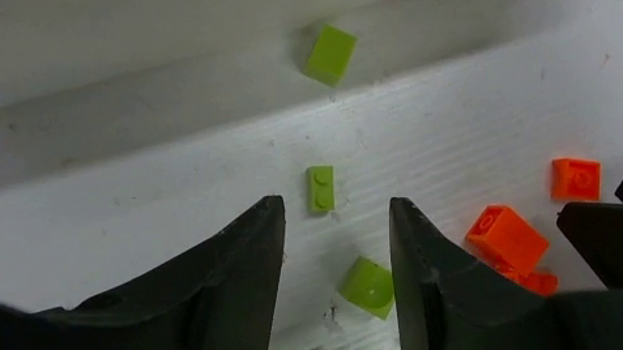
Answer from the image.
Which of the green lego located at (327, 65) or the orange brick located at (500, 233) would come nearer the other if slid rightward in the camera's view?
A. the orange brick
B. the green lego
B. the green lego
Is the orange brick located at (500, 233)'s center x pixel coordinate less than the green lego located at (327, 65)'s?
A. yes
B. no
B. no
